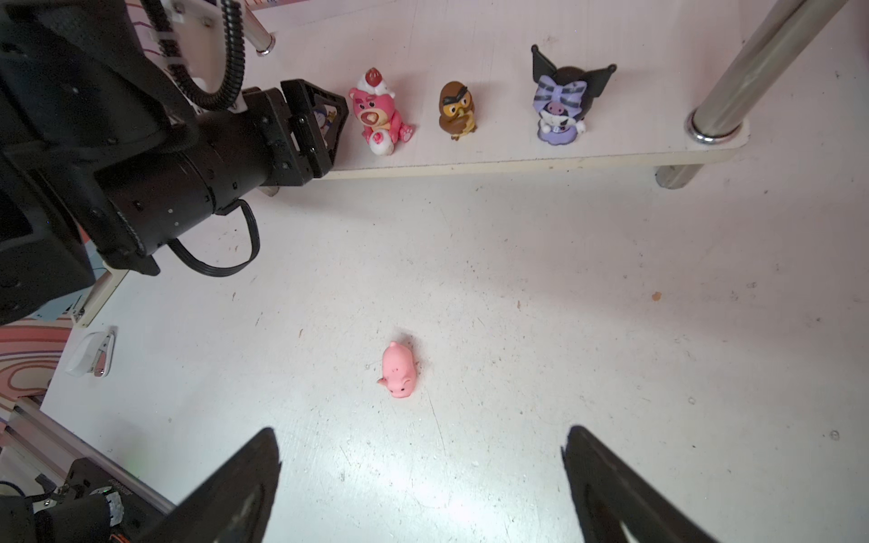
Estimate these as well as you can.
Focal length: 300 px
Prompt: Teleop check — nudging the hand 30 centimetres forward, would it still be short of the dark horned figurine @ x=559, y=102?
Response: no

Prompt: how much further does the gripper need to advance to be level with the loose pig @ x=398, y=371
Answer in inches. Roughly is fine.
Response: 6 inches

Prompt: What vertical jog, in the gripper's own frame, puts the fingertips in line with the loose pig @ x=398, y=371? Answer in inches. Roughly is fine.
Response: 5 inches down

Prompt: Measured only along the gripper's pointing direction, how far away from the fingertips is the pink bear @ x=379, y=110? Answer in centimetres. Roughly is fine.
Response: 23 centimetres

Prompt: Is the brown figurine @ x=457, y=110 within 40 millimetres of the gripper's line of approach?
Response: no

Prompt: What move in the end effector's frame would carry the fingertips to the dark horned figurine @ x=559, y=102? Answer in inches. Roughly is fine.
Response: 4 inches to the right, 4 inches up, 7 inches forward

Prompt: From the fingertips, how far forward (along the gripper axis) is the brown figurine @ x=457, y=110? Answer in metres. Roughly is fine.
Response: 0.22 metres

